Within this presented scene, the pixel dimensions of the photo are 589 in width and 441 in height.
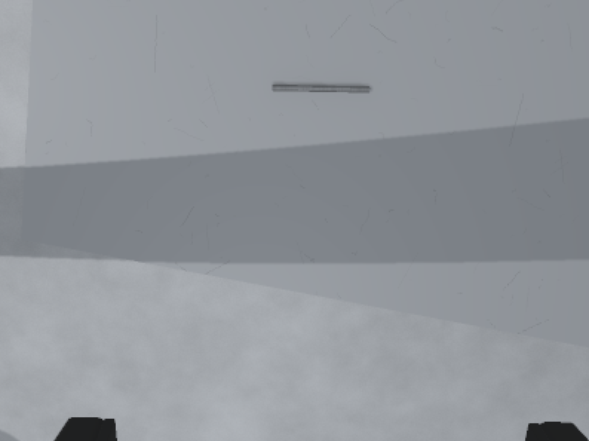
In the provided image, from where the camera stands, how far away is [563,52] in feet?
1.227

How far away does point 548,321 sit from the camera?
428 millimetres

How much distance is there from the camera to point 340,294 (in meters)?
0.418

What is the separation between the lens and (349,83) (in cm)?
37.6

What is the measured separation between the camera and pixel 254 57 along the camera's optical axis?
370mm

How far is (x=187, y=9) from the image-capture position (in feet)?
1.184

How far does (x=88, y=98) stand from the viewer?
1.228 ft

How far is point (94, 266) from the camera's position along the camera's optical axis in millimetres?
410

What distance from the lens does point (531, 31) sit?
0.370 m

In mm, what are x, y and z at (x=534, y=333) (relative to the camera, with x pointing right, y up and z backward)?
(162, -77, -431)

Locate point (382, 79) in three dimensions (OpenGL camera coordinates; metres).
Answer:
(0.050, 0.080, -0.376)

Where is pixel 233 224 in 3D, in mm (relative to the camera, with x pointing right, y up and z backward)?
(-39, -3, -401)
